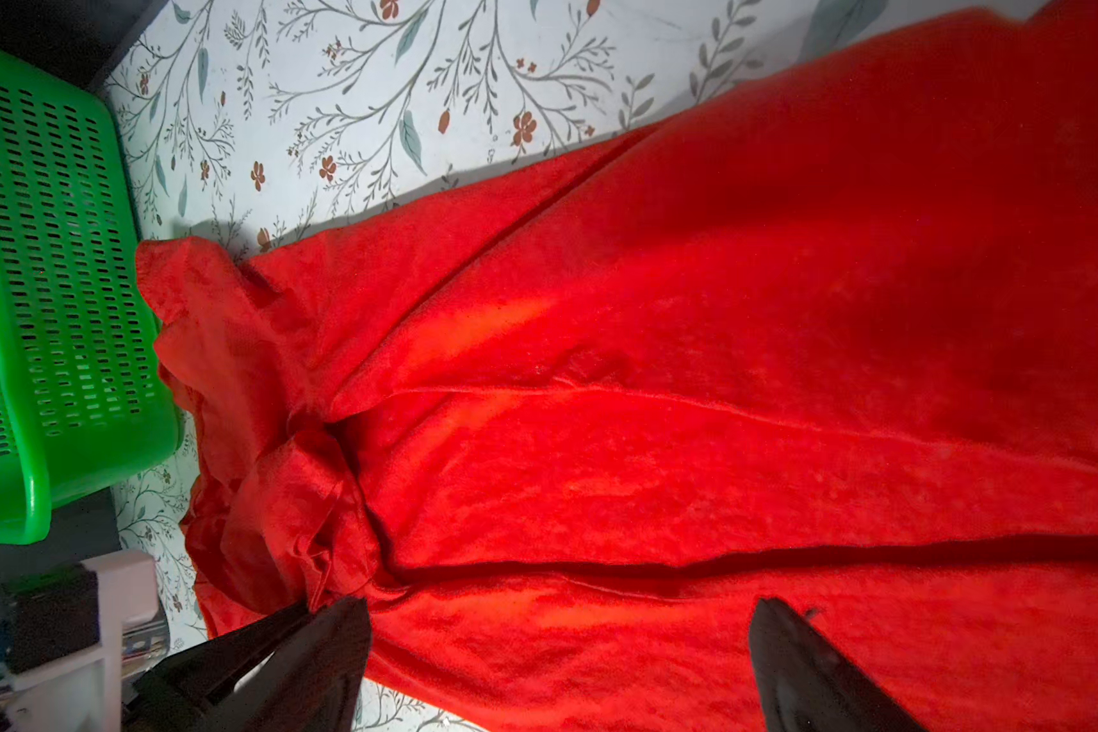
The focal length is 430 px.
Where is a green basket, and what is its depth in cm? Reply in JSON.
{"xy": [72, 418], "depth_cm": 31.4}
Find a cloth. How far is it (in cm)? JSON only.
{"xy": [794, 348], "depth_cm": 14.7}
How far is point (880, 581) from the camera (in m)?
0.14
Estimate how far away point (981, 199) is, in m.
0.12
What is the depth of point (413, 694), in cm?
25.5
